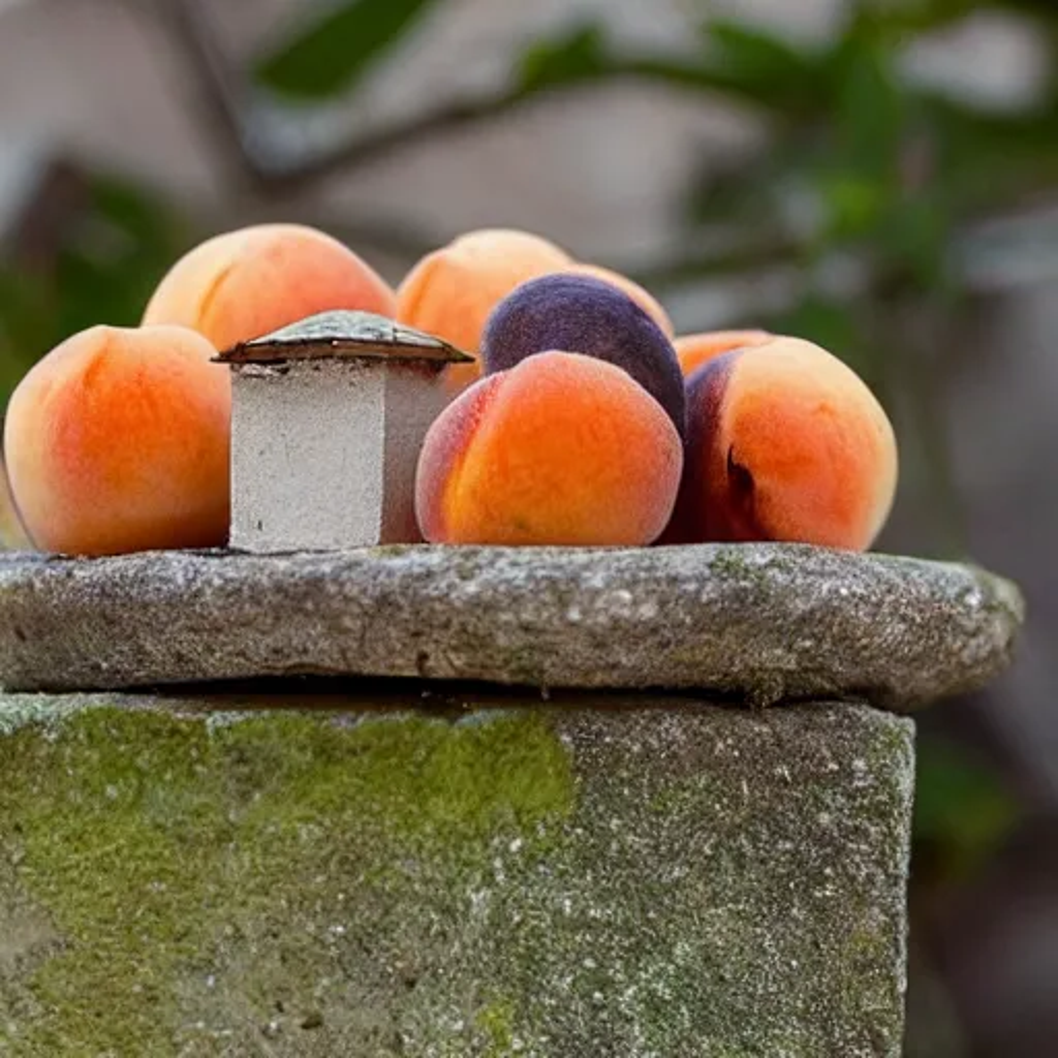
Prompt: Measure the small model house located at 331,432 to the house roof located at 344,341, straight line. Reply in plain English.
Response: About 2.5 cm, straight-line.

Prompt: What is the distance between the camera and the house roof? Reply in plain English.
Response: It's about 60.2 cm away.

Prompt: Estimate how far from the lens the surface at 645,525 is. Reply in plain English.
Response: I'd say 60.2 cm.

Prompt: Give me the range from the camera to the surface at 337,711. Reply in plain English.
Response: 59.8 cm or so.

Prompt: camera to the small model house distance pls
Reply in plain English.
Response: Estimated at 61.2 cm.

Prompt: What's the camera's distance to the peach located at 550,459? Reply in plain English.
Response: Roughly 58.7 cm.

